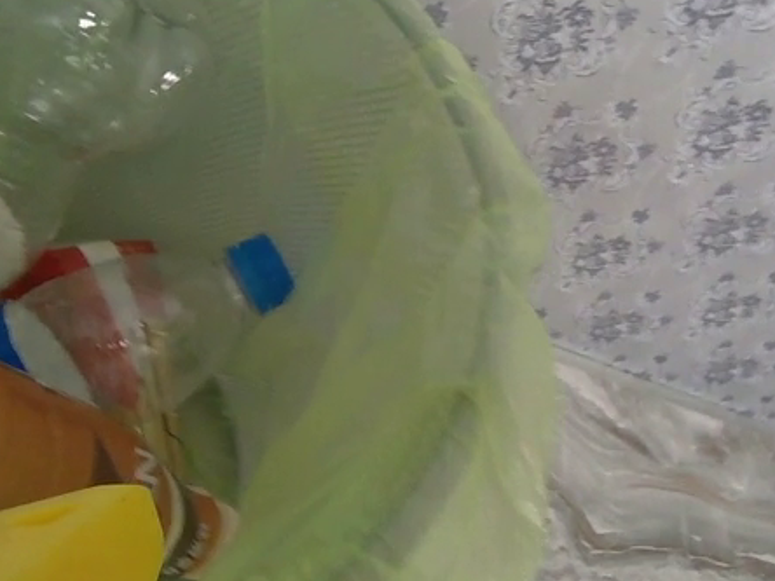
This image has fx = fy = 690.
Starting your eye at the bottle at column 131, row 332 in the image and moving it to the lime-green bag liner, does your gaze move left or right?
right
If this photo were rotated 90 degrees clockwise, would the bottle at column 131, row 332 be below or above the lime-green bag liner?
above
